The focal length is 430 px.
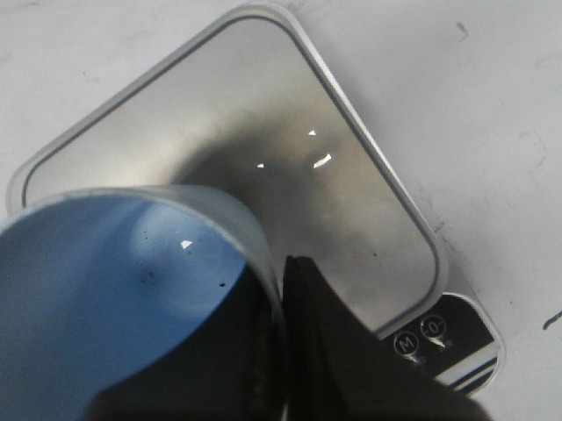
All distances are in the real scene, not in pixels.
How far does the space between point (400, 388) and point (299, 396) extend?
2.9 centimetres

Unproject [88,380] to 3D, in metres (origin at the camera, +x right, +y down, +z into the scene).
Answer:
(-0.060, 0.059, 0.135)

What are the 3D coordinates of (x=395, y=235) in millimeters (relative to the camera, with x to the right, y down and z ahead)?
(47, 18, 177)

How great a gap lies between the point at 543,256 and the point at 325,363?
0.599 feet

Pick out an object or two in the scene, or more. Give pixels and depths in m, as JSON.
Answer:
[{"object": "cup", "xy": [115, 290], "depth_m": 0.164}, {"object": "scale", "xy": [264, 132], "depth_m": 0.172}]

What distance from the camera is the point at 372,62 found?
0.20 metres

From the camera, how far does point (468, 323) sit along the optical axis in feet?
0.64

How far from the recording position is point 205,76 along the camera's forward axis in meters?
0.17

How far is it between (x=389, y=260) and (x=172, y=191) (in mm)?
91

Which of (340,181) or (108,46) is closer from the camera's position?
(340,181)

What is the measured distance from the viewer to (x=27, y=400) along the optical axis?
0.12 m

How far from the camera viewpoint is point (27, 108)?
0.21 m

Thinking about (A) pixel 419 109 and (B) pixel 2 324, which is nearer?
(B) pixel 2 324

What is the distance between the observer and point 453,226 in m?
0.21

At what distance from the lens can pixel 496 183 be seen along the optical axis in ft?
0.68

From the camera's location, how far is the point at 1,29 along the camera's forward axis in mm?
204

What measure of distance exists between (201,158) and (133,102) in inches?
1.34
